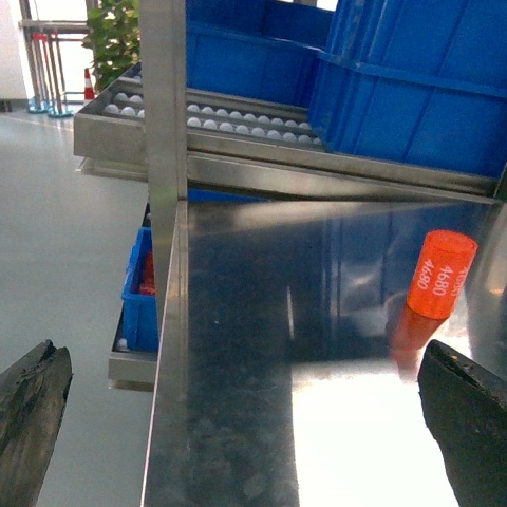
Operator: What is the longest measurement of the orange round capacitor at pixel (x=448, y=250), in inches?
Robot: 3.6 inches
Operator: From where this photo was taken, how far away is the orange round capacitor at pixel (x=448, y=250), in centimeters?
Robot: 41.1 centimeters
